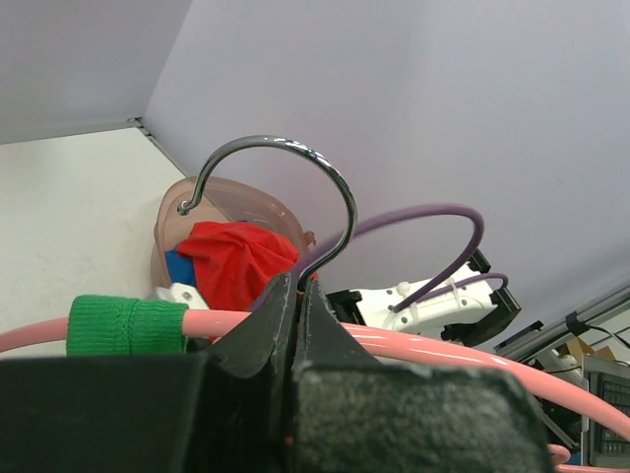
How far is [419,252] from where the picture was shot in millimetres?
835

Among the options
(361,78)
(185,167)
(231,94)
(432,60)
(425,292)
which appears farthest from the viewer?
(185,167)

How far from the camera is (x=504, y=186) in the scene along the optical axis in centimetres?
71.7

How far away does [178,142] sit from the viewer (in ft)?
3.243

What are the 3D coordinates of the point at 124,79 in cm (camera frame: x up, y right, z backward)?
(36.3, -42.3, -86.1)

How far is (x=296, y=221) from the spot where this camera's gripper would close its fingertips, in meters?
0.759

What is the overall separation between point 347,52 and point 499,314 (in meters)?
0.564

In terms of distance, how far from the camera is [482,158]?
71.5 cm

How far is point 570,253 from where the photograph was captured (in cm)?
71.0

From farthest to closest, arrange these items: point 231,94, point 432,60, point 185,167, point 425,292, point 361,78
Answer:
1. point 185,167
2. point 231,94
3. point 361,78
4. point 432,60
5. point 425,292

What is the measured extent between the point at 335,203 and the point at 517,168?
36.7cm

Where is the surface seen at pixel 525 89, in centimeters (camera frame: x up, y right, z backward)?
(25.8, 36.2, -65.3)

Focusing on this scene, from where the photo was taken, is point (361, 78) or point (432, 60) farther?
point (361, 78)

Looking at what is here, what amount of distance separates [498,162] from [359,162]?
0.873 feet

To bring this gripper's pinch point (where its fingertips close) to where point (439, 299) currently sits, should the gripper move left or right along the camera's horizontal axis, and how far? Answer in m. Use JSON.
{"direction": "right", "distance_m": 0.147}

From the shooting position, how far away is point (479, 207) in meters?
0.747

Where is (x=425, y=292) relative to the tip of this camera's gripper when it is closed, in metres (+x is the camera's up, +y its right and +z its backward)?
(-0.040, 0.130, -0.281)

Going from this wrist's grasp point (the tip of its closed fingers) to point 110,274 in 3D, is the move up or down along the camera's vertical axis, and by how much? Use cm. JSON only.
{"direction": "down", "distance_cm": 4.1}

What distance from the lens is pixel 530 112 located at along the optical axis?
66.2 centimetres

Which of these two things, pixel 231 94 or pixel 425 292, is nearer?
pixel 425 292

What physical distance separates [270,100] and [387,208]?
0.349m

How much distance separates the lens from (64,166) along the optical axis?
0.761m

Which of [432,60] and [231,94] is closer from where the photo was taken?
[432,60]

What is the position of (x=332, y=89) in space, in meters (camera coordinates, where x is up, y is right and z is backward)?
(0.309, 0.039, -0.788)

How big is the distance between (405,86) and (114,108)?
66.9 centimetres

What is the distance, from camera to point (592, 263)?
70.1cm

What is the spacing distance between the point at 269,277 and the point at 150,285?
0.740ft
